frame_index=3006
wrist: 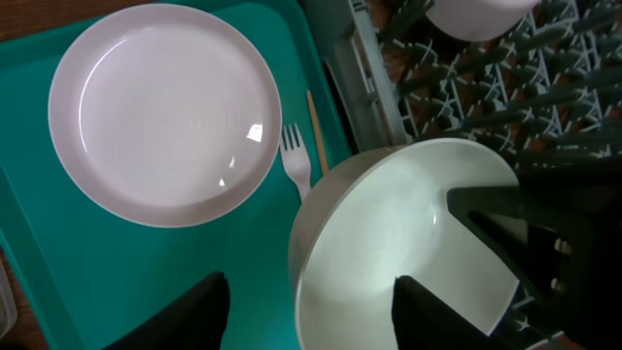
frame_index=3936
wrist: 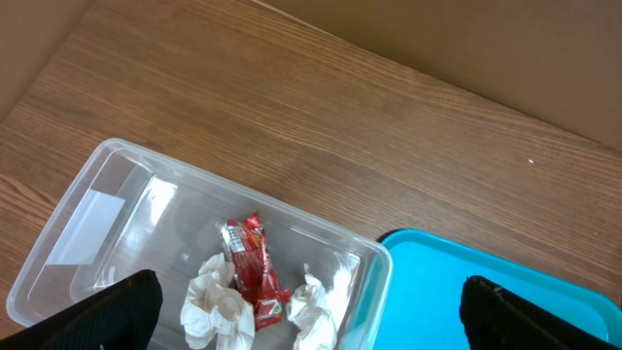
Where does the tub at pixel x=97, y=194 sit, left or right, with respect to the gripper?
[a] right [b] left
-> b
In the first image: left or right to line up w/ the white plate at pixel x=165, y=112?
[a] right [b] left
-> b
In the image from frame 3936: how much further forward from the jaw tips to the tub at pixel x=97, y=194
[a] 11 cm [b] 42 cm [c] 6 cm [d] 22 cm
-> d
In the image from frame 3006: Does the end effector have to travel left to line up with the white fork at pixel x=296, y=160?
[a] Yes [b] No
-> a
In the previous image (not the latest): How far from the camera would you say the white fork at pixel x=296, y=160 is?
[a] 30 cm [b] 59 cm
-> a
